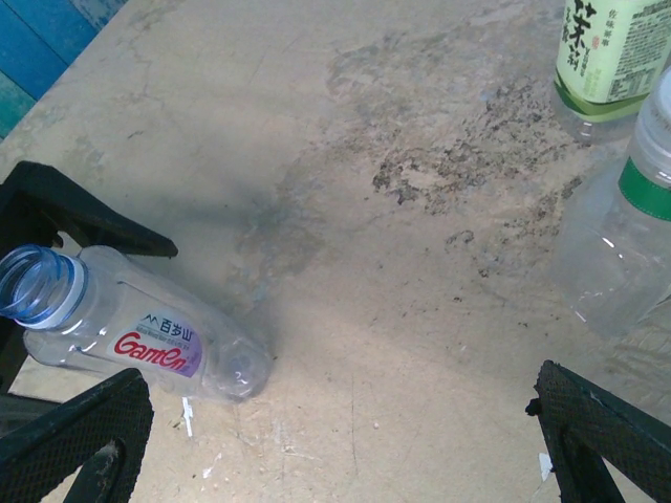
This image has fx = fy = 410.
Q: What's the fingertip-to-target distance if the target is the blue-tinted bottle at x=137, y=337?
A: About 132 mm.
